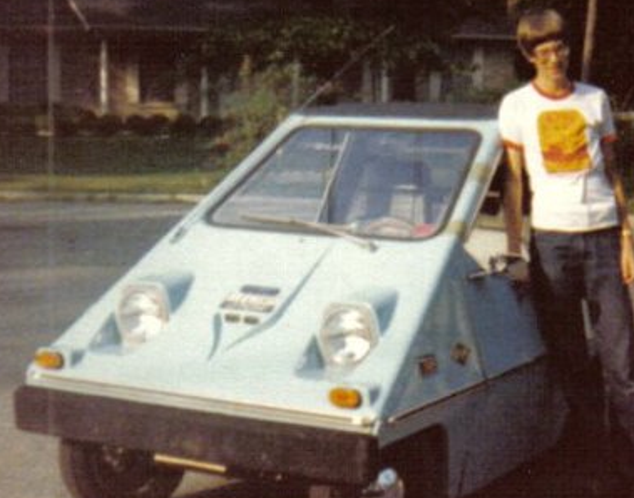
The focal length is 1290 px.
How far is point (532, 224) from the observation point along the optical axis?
17.5 feet

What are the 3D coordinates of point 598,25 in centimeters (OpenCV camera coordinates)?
(546, -433, 2488)

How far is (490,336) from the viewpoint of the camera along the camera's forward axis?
4.99 metres

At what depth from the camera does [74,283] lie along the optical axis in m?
11.4

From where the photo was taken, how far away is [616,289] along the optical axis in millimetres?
5228

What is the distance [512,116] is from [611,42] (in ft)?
67.8

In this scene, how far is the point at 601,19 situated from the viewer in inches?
980

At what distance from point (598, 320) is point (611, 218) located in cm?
43

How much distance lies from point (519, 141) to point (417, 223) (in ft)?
1.75

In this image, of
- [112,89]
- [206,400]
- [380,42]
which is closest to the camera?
[206,400]

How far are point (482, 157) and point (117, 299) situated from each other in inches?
61.9

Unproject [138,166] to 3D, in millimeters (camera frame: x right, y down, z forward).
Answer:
(-3601, -1668, 26075)

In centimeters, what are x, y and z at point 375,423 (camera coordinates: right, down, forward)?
(19, 56, 417)

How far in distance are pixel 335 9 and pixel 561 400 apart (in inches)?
609

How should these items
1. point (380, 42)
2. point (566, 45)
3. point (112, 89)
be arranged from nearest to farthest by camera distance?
point (566, 45)
point (380, 42)
point (112, 89)

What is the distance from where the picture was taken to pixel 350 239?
4.98 metres

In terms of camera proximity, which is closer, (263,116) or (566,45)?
(566,45)

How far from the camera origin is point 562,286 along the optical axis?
5.27m

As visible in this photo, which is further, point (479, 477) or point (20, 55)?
point (20, 55)

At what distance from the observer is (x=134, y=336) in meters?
4.76

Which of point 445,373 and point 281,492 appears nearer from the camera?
point 445,373

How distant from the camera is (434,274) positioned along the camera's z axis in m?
4.71

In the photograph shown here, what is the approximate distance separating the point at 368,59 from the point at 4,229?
8.57 meters
